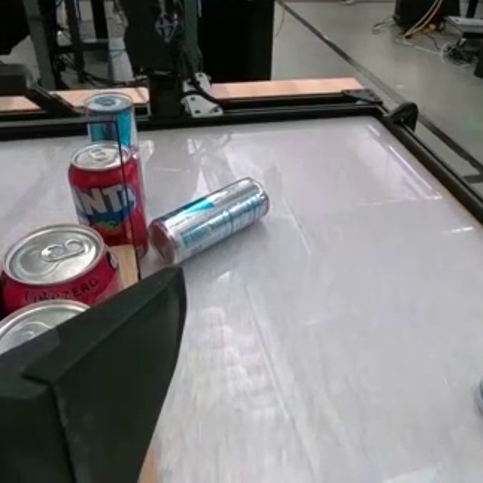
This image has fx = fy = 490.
> To move the silver-topped can at (x=35, y=319) farther from the frame's centre, would a left or right pan of the camera help?
right
> Would the blue can at (x=111, y=105) need a longer hook than the silver-topped can at (x=35, y=319) to pull it in to the camera?
yes
> If the blue can at (x=111, y=105) were knocked directly away from the silver-blue can at (x=216, y=215), would it slide toward the left or right edge of the picture?
left
> If a box is put right beside the silver-blue can at (x=216, y=215) on its right-hand side in the picture, is it horizontally closer to the silver-topped can at (x=35, y=319) than the silver-blue can at (x=216, y=215) is?
no
> First claim: the blue can at (x=111, y=105) is closer to the camera than the silver-topped can at (x=35, y=319). Second claim: the silver-topped can at (x=35, y=319) is closer to the camera than the blue can at (x=111, y=105). Which should be rejected, the second claim or the first claim?
the first claim
> Where should a highlight box go to cover the blue can at (x=111, y=105), right or left?
left
